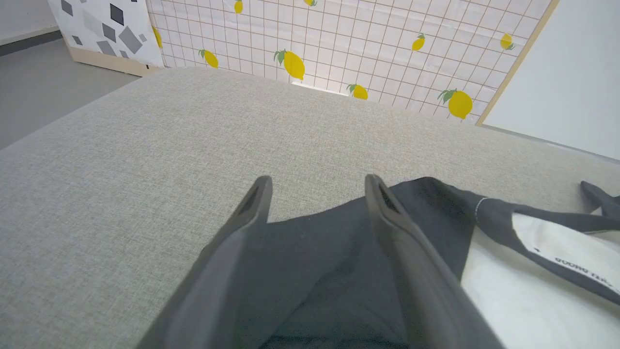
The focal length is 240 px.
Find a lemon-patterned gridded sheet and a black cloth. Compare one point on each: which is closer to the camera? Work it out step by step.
Lemon-patterned gridded sheet: at (416, 55), depth ~ 74.5 cm
Black cloth: at (319, 303), depth ~ 14.1 cm
Depths: 14.1 < 74.5
Closer to the camera: black cloth
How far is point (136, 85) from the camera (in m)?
0.342
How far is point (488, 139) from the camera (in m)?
0.317
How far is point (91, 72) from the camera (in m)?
1.092
